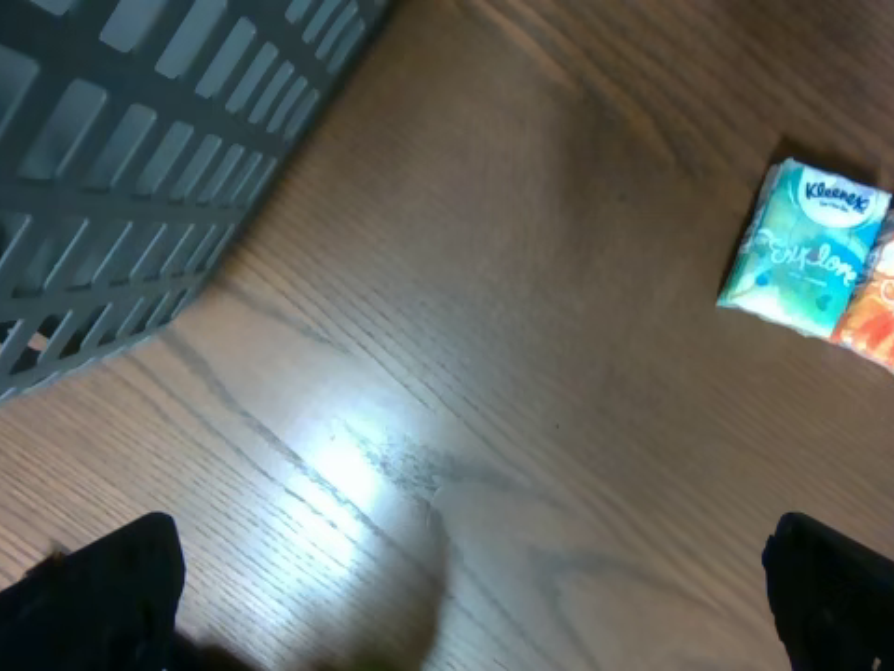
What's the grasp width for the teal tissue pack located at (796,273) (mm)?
54 mm
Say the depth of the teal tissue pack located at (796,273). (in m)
0.283 m
